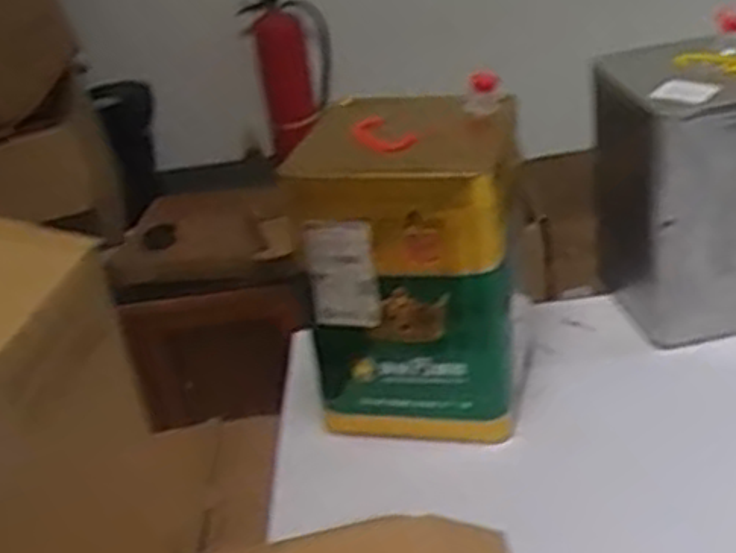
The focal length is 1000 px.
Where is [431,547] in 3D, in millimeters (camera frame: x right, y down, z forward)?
(59, 249, 921)

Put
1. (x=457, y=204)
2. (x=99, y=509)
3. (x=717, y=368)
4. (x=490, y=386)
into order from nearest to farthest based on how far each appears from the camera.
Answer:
(x=99, y=509) → (x=457, y=204) → (x=490, y=386) → (x=717, y=368)

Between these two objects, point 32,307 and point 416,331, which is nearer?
point 32,307

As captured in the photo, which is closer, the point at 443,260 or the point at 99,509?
the point at 99,509

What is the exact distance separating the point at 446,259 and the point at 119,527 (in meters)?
0.422

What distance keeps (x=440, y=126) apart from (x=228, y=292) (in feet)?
3.184

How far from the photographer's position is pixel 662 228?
1237 millimetres

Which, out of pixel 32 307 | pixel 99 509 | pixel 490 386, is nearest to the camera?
pixel 32 307

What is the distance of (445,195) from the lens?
104.2 cm

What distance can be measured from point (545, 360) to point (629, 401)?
120 mm

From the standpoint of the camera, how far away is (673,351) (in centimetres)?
132.4

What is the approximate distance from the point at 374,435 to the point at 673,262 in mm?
448

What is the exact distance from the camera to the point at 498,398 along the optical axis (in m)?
1.148

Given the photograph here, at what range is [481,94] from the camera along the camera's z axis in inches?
46.18

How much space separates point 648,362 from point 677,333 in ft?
0.209

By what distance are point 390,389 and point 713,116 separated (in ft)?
1.614

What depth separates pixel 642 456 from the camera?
1194mm

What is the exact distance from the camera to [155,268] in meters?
2.081

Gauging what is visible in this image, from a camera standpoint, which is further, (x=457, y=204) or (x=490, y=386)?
(x=490, y=386)

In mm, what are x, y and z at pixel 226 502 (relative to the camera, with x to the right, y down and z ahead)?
(-200, 321, 1443)

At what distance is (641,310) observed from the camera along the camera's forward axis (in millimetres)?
1363

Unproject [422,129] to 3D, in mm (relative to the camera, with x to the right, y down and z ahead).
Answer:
(63, -168, 1137)

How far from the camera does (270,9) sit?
89.04 inches
